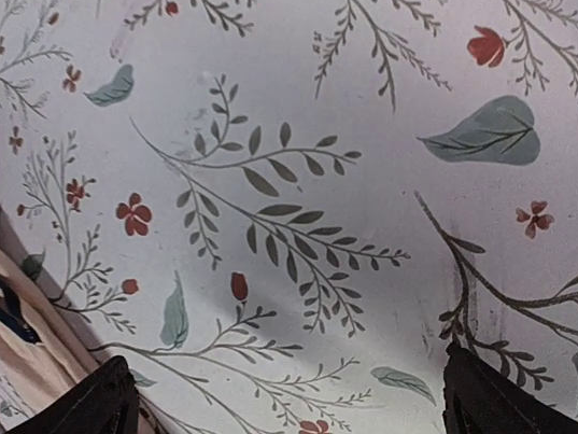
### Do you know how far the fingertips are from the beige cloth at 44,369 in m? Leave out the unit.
0.132

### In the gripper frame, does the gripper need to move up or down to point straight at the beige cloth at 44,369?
down

